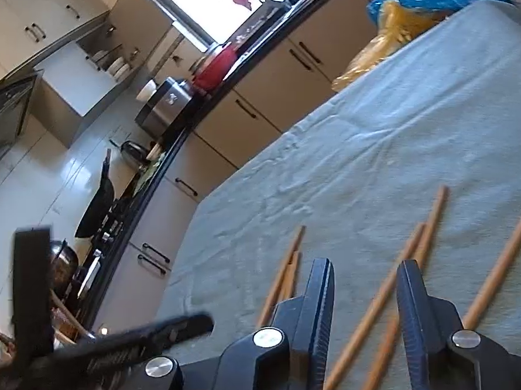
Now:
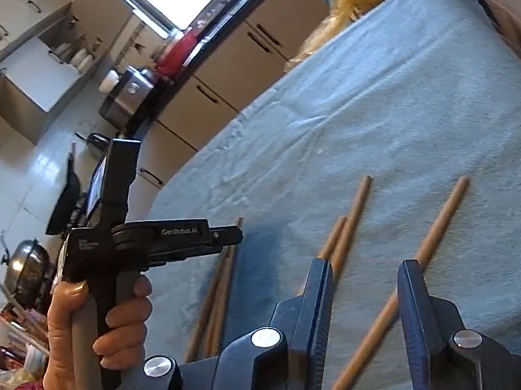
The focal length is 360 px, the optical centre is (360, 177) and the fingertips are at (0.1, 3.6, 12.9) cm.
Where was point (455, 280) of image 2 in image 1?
out of view
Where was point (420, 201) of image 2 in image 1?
[499, 208]
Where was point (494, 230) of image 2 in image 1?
out of view
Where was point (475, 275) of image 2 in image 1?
out of view
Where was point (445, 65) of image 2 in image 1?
[513, 84]
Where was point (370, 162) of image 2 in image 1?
[444, 172]
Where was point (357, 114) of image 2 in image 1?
[427, 128]
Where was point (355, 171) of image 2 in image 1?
[430, 181]
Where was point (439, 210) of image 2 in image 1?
[519, 216]
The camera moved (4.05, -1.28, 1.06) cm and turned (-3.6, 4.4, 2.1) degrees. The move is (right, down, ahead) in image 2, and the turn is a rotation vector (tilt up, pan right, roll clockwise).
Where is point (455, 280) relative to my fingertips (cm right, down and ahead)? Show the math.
In image 1: out of view, so can't triangulate
Depth ≈ 18.7 cm
Right of the camera ≈ 5.2 cm
Down from the camera ≈ 5.7 cm
From the fingertips = (right, down, depth) − fingertips = (5.2, 5.7, 18.7) − (0.1, 3.6, 12.9) = (5.1, 2.1, 5.8) cm
Between the fingers? no
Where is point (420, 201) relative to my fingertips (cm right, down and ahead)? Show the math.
In image 1: (499, 208)
Lens distortion: too large to triangulate
Depth ≈ 23.7 cm
Right of the camera = (x − centre x) × depth ÷ focal length = (420 − 360) × 23.7 ÷ 360 = 4.0 cm
Down from the camera = (y − centre y) × depth ÷ focal length = (201 − 177) × 23.7 ÷ 360 = 1.6 cm
From the fingertips = (right, down, depth) − fingertips = (4.0, 1.6, 23.7) − (0.1, 3.6, 12.9) = (3.9, -2.0, 10.8) cm
Between the fingers? no
